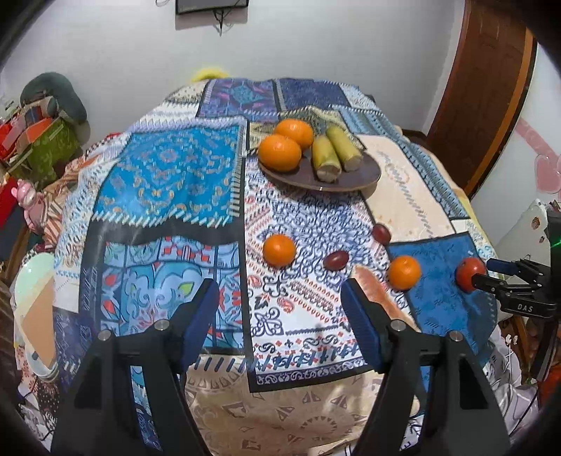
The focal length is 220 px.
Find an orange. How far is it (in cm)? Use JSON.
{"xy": [279, 249], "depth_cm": 21.1}
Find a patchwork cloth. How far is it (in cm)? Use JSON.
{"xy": [170, 206], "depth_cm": 24.9}
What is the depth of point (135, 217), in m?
0.24
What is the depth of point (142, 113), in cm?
103.3
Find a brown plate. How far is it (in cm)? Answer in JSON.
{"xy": [304, 178], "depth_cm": 30.9}
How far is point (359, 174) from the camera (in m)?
0.31
